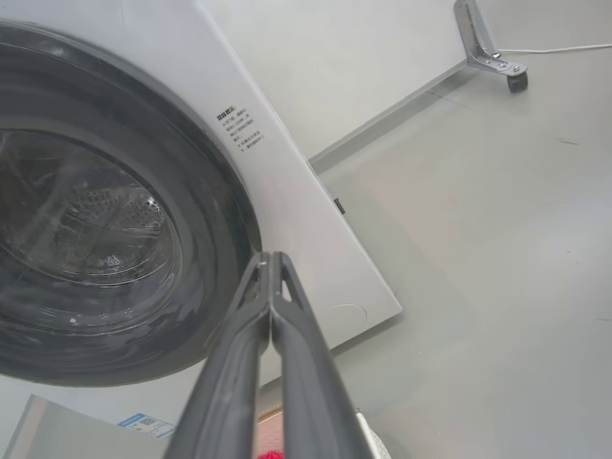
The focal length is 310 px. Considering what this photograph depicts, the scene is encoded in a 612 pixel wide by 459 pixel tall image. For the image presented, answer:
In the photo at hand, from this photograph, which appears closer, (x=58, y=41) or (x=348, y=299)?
(x=58, y=41)

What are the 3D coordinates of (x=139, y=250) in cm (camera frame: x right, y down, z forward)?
(-23.6, 3.0, 42.9)

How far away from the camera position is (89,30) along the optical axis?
0.793 ft

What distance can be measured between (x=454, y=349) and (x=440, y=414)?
0.098 metres

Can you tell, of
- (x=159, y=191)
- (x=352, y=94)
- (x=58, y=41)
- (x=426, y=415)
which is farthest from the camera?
(x=352, y=94)

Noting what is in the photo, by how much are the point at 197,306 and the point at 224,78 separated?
0.282 meters

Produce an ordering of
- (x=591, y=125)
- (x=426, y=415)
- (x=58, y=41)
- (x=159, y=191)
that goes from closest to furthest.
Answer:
1. (x=58, y=41)
2. (x=159, y=191)
3. (x=426, y=415)
4. (x=591, y=125)

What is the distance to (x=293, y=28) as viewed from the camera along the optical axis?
2.527ft

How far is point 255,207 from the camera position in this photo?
36.9cm

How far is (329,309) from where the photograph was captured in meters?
0.512

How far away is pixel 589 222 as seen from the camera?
0.529 m

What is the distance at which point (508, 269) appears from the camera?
54.6cm

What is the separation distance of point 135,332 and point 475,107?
966 mm

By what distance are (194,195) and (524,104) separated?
2.773 feet

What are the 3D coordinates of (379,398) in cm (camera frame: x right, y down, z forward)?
(11.6, 26.9, 50.5)

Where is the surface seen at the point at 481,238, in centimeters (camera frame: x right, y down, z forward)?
(32.8, 1.6, 61.1)

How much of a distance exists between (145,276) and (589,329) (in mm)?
612

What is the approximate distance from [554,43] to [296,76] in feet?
2.377

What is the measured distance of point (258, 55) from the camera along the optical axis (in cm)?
78.2

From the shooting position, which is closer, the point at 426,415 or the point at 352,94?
the point at 426,415

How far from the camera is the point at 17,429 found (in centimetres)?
87.6

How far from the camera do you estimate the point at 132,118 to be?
26.9 centimetres

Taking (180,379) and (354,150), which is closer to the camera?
(180,379)
